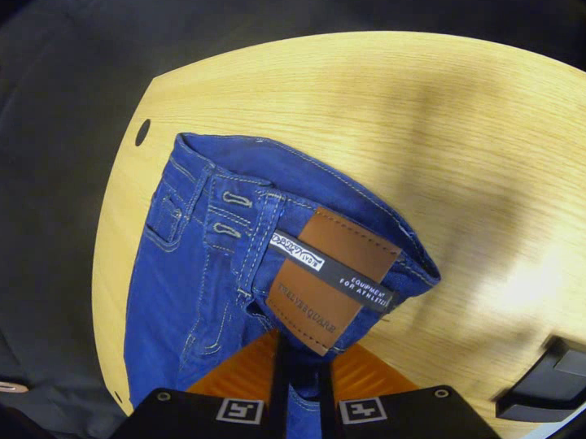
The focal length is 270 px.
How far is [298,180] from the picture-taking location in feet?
0.547

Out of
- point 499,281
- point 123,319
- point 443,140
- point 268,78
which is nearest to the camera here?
point 499,281

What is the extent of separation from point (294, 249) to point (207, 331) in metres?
0.129

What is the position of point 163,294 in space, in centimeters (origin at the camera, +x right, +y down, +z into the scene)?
(-13.5, 8.8, 23.6)

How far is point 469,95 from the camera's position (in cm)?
11.5

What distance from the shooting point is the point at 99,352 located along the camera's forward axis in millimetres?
424

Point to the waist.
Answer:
(295,191)

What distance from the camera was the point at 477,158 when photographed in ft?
0.368

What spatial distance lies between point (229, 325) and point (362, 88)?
0.217 metres

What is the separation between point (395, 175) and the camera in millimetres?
139

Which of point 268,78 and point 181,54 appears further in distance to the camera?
point 181,54

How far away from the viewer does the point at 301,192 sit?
0.535 feet

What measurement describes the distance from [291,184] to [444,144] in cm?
10.0

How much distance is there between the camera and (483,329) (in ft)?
0.317

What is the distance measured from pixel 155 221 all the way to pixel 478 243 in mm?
293

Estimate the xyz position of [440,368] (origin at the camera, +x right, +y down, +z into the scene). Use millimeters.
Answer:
(82, 95, 104)

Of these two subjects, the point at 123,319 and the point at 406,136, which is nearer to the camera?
the point at 406,136

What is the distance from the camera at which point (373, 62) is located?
157 millimetres
